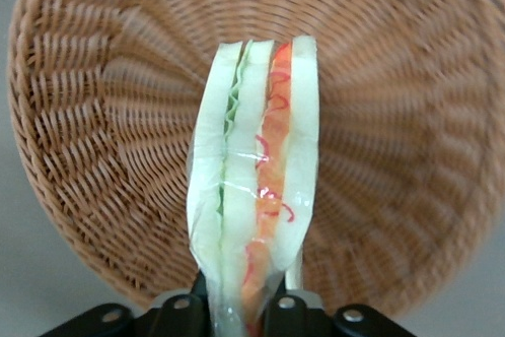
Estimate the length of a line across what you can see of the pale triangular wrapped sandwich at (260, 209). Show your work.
Real span ≈ 4.3 cm
Edges: (186, 208), (312, 211)
Apparent span = √((312 - 186)² + (211 - 208)²) = 126 px
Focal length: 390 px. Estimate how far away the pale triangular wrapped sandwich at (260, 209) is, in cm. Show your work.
Depth = focal length × real span / apparent span = 390 × 4.3 / 126 = 13.3 cm
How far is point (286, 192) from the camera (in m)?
0.14
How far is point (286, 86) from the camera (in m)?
0.16
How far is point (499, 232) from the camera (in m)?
0.27
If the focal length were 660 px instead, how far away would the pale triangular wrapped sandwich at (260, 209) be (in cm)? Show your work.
Depth = focal length × real span / apparent span = 660 × 4.3 / 126 = 22.5 cm
